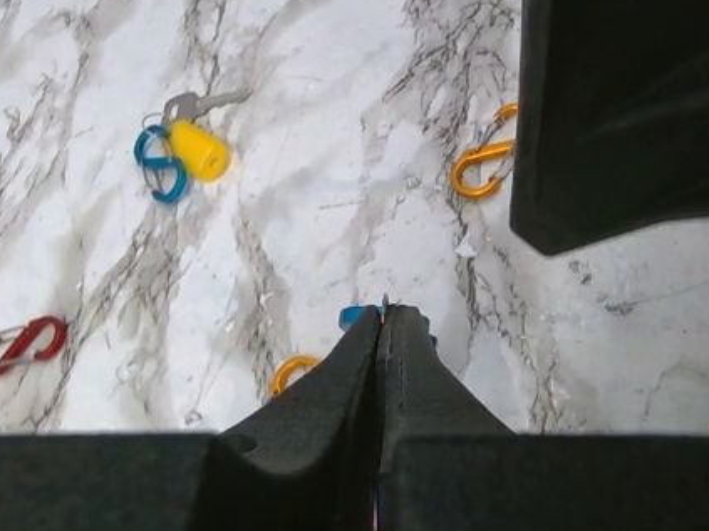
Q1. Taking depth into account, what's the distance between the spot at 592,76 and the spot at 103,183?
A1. The real-world distance between the spot at 592,76 and the spot at 103,183 is approximately 322 millimetres.

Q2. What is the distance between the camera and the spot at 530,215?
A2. Relative to the camera, the spot at 530,215 sits at a depth of 121 millimetres.

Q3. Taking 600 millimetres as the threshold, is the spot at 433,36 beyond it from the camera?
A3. No.

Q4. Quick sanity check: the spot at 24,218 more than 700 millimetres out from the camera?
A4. No.

